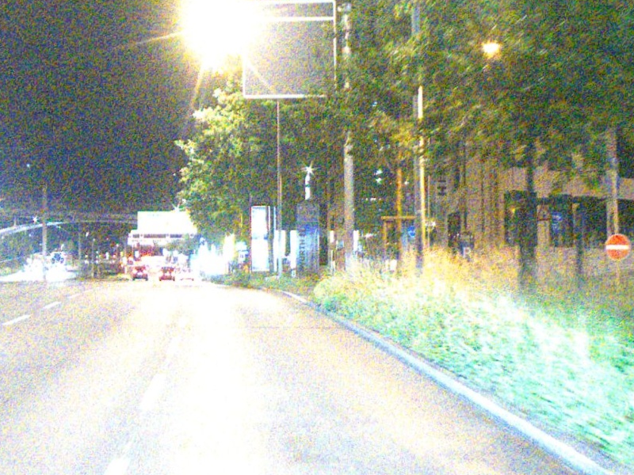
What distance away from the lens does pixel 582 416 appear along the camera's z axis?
9968 millimetres

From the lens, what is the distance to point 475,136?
58.4ft

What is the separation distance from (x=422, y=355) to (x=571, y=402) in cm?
639

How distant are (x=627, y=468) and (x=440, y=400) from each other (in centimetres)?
483

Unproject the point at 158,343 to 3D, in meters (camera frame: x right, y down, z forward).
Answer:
(-2.47, 1.58, 19.83)

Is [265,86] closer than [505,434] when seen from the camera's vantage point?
No

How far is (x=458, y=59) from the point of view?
17.4m

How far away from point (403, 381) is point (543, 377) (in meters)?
3.85

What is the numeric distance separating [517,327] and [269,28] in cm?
2082

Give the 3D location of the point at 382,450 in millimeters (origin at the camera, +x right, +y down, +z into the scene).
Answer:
(489, 1524, 9632)

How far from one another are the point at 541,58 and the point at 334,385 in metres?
4.44

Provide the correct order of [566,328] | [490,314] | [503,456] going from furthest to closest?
[490,314] > [566,328] > [503,456]

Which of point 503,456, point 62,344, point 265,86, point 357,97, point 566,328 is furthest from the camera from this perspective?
point 265,86

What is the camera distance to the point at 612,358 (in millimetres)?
10549

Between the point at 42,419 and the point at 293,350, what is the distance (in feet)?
26.9

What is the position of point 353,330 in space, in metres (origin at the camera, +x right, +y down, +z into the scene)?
(0.68, 1.64, 23.70)

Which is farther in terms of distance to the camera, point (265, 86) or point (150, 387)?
point (265, 86)

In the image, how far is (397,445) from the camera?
9.99m

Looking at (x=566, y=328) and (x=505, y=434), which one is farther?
(x=566, y=328)

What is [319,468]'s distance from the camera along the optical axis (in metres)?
8.88

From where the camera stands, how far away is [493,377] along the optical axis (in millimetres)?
12847

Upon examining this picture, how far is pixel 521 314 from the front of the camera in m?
13.6

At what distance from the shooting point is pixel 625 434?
8809 mm
